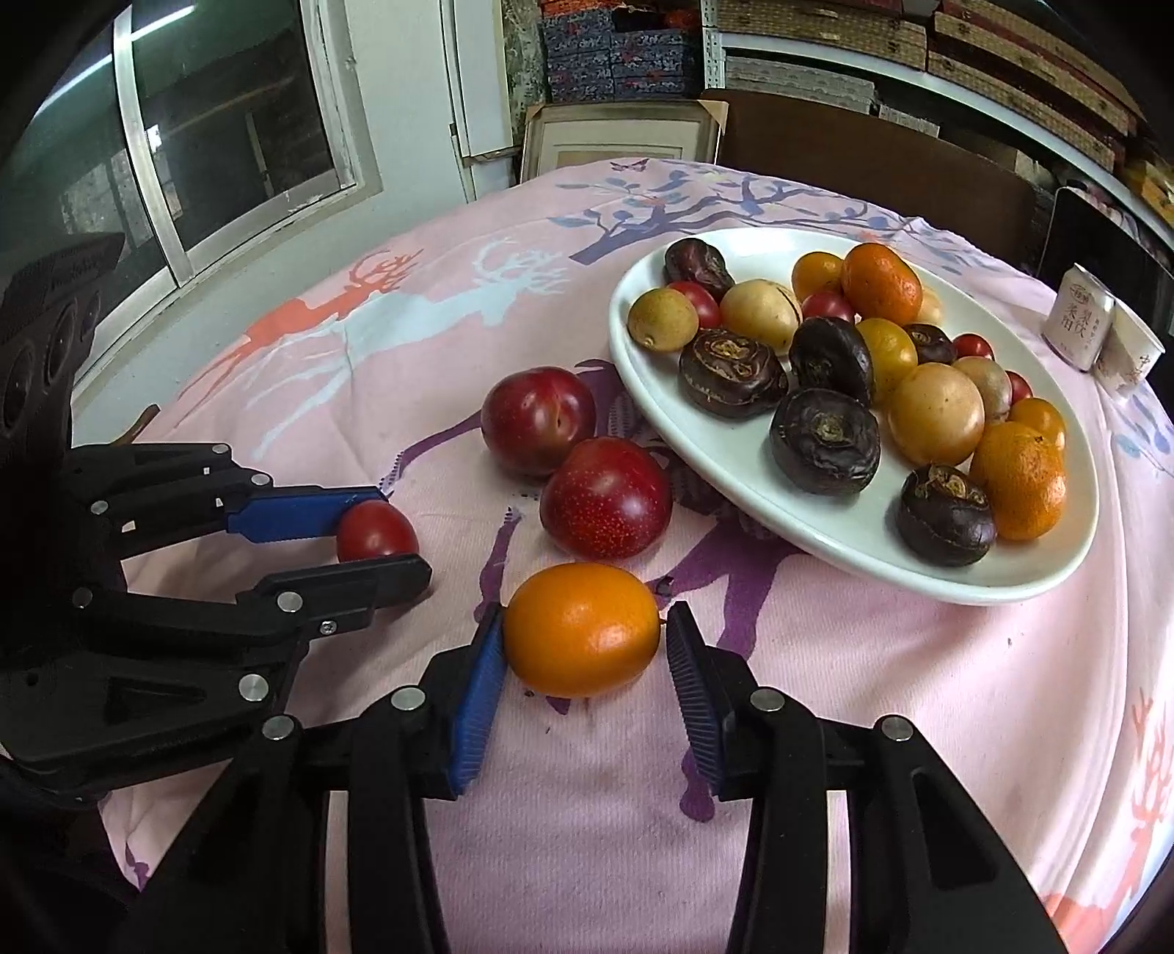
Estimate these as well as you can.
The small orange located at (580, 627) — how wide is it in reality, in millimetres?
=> 38 millimetres.
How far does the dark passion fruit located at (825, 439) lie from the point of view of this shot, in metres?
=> 0.136 metres.
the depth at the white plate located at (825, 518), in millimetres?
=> 141 millimetres.
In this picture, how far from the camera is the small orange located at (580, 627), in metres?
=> 0.100 metres.
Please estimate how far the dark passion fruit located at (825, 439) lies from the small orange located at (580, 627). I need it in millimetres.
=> 102 millimetres.
